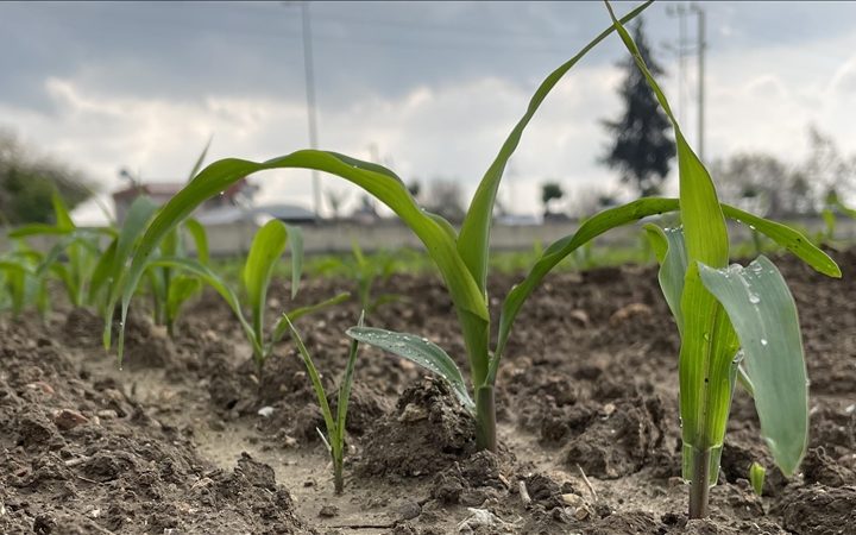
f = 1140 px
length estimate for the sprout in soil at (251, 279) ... 14.7 cm
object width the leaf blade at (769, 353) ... 2.0 cm
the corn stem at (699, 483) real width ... 0.7 cm
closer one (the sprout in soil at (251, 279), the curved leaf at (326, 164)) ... the curved leaf
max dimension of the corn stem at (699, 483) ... 2.9 cm
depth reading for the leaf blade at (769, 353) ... 39.2 cm
